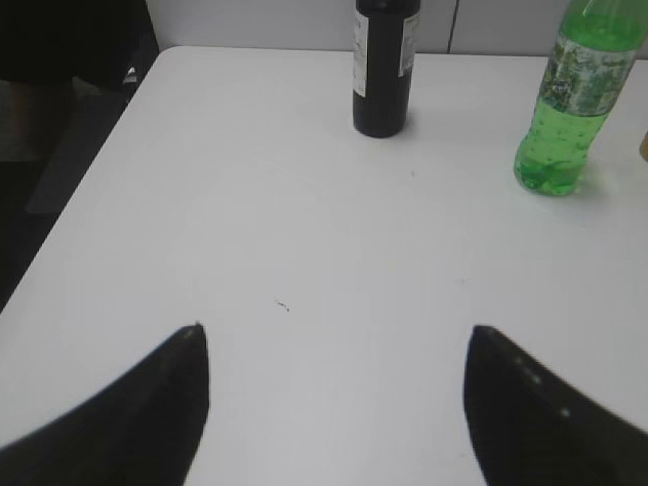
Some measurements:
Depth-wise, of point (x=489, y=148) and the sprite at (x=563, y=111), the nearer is the sprite at (x=563, y=111).
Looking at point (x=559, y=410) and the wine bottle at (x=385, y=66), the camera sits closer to point (x=559, y=410).
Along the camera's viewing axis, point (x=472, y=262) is 41.8 centimetres out.
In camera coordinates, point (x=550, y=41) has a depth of 62.9 centimetres.
